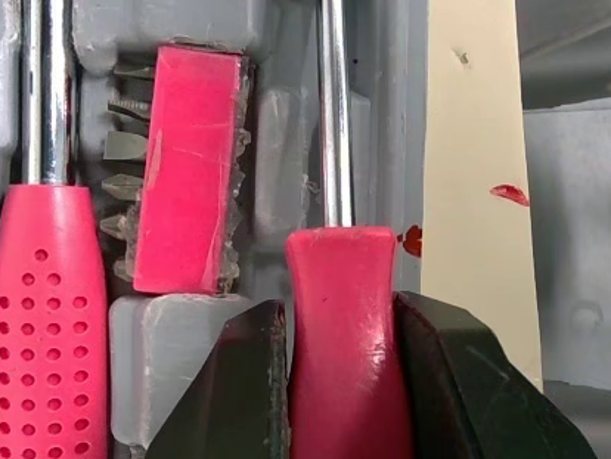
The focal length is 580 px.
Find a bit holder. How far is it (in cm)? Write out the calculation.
Location: (180, 171)
Endpoints: (175, 290), (204, 48)
Apparent size = sqrt((204 - 175)^2 + (290 - 48)^2) = 244 px
Physical size: about 4.5 cm
Distance = focal length * physical size / apparent size = 580 * 4.5 / 244 = 10.7 cm
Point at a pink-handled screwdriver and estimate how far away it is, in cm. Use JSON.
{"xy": [49, 349], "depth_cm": 10.1}
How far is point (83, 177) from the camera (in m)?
0.11
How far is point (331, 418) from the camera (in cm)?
8.2
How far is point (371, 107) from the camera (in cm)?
11.1
